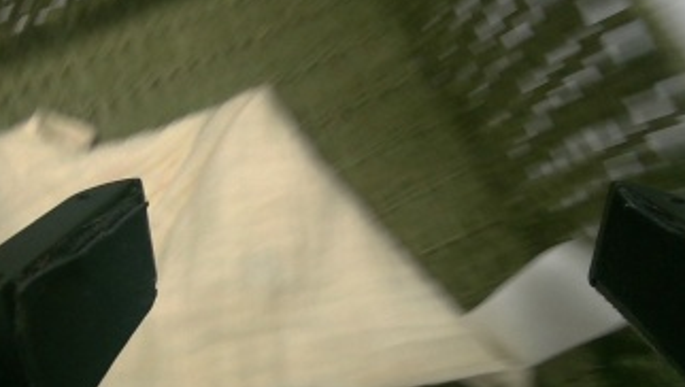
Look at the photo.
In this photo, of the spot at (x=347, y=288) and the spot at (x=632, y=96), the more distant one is the spot at (x=347, y=288).
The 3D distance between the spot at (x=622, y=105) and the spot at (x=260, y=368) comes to six inches.
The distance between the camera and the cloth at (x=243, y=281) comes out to eight inches.
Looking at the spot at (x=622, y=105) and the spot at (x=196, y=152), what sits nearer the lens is the spot at (x=622, y=105).
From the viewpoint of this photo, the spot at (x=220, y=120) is nine inches away.
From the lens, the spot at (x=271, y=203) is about eight inches away.
